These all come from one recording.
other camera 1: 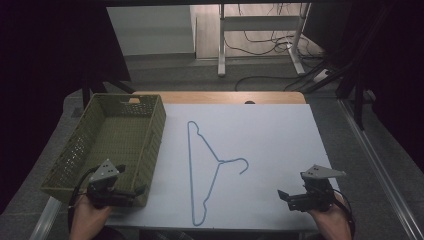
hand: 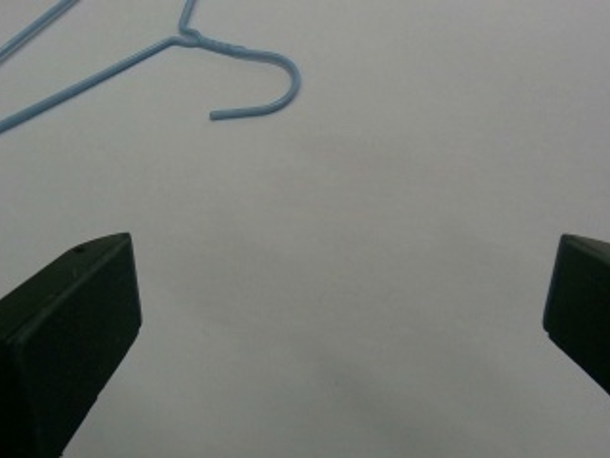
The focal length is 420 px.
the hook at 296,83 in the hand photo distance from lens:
0.246 metres
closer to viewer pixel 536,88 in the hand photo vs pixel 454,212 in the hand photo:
Pixel 454,212 in the hand photo
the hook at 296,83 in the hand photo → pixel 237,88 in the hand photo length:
0.036 metres
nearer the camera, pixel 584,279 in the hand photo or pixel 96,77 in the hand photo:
Pixel 584,279 in the hand photo
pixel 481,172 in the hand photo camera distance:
0.209 metres
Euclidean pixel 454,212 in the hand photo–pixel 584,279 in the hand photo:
0.119 metres
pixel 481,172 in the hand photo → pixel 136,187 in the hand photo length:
0.178 metres
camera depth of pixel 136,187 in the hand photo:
0.217 metres
